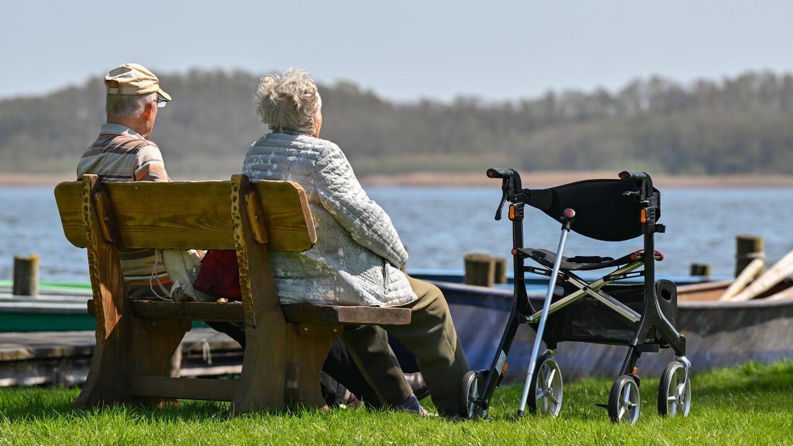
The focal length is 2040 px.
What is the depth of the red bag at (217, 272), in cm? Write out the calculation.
Opposite edges: (217, 249), (217, 298)
Actual size ~ 23.4 cm
Size in pixels = 298 - 249 = 49 px
Depth = focal length * actual size / size in pixels = 2040 * 23.4 / 49 = 974.2 cm
